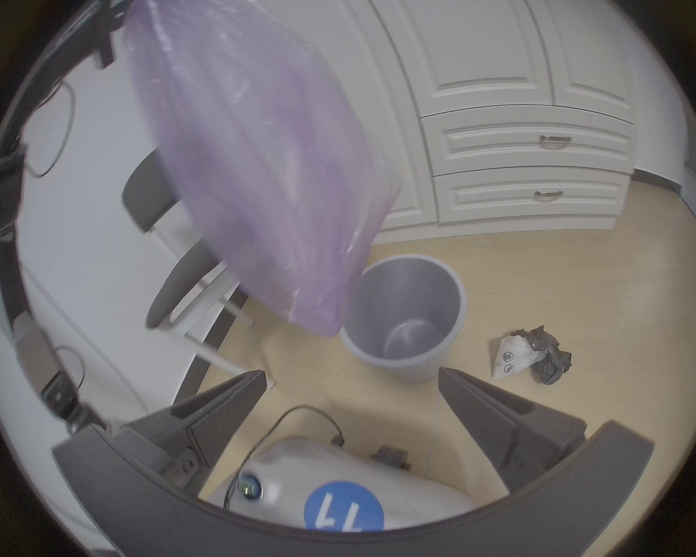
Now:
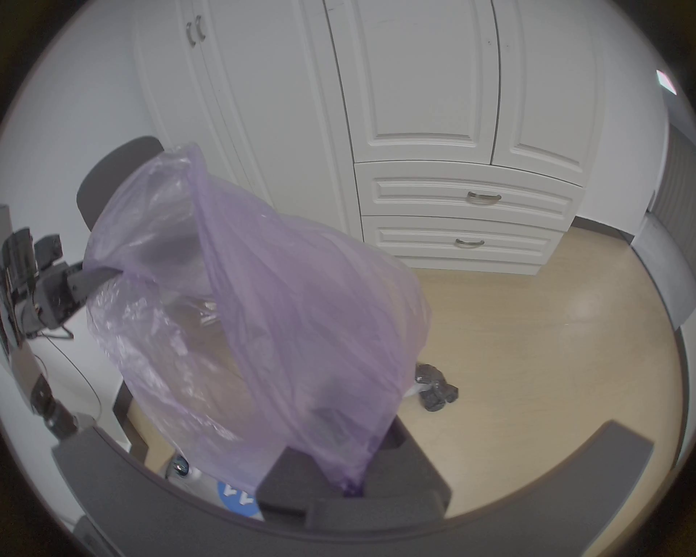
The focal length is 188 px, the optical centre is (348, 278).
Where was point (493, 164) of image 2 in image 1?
[555, 105]
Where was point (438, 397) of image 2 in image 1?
[555, 365]
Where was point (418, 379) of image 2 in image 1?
[533, 345]
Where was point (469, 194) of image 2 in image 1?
[541, 137]
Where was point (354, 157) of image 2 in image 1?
[419, 112]
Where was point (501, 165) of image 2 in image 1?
[563, 105]
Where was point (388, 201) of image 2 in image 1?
[460, 154]
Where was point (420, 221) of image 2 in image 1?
[497, 173]
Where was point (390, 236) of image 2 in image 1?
[467, 196]
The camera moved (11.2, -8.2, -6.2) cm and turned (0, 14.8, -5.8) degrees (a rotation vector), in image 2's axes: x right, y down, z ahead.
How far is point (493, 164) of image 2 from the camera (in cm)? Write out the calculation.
In image 1: (555, 105)
Lens distortion: too large to triangulate
Estimated depth ≈ 40.3 cm
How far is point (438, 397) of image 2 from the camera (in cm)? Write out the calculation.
In image 1: (555, 365)
Lens distortion: too large to triangulate
Estimated depth ≈ 41.7 cm
